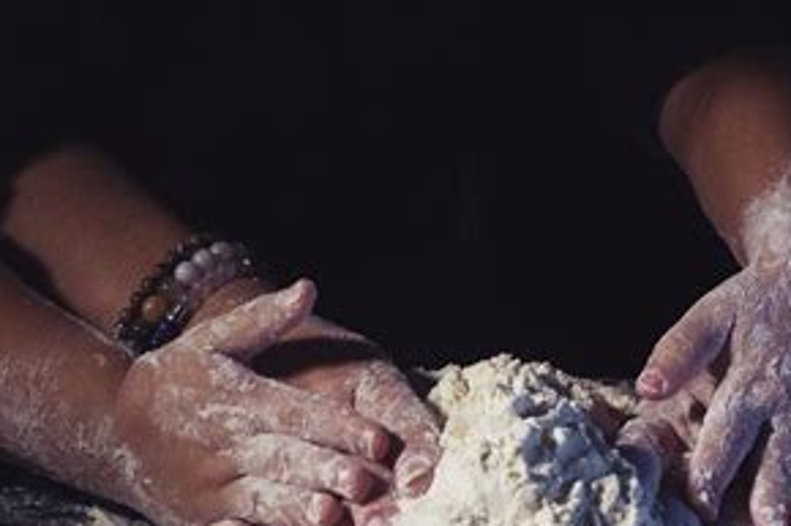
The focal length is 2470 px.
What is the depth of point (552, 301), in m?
1.682
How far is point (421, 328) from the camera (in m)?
1.637
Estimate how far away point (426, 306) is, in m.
1.635
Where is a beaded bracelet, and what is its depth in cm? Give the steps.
Location: (181, 290)
Edge pixels: (121, 342), (241, 243)
Apparent span = sqrt((241 - 121)^2 + (342 - 243)^2) = 156 px
Real span ≈ 8.5 cm
Distance from the camera = focal length * real span / apparent span = 2470 * 8.5 / 156 = 134.6 cm
